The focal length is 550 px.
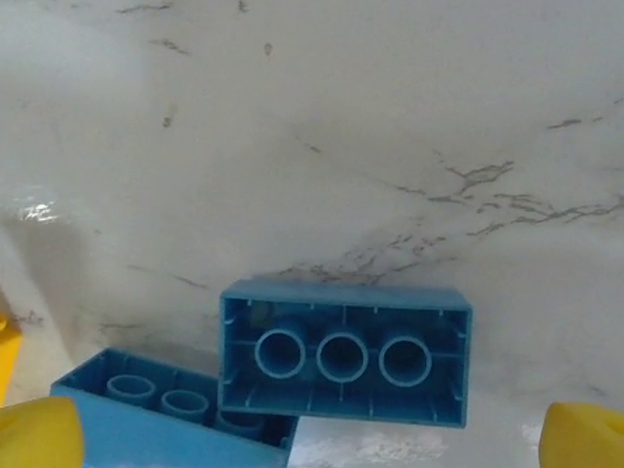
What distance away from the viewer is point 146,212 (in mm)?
166

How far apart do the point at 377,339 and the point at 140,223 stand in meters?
0.078

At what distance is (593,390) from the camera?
15.9 centimetres

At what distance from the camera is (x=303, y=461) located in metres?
0.169

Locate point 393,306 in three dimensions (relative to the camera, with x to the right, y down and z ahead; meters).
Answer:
(0.020, 0.018, 0.139)

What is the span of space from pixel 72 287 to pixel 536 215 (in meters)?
0.140

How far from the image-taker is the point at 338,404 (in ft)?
0.468

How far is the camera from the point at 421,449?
165mm

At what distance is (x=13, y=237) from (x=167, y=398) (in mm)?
72

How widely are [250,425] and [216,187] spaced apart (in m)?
0.068

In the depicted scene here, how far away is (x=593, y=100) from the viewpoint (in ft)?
0.494

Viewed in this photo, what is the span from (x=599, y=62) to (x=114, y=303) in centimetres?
15.7

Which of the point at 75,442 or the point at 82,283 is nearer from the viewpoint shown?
the point at 75,442

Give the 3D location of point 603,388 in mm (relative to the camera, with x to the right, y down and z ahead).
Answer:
(83, 44, 158)

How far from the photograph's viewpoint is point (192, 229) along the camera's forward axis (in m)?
0.165

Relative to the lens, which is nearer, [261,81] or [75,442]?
[75,442]

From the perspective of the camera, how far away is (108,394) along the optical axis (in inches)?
5.80

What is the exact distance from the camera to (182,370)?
0.168m

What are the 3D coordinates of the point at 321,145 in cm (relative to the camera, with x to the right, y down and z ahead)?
(0.3, -2.6, 15.9)

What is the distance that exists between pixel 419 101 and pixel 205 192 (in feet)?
0.222

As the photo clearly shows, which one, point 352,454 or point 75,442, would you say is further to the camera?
point 352,454
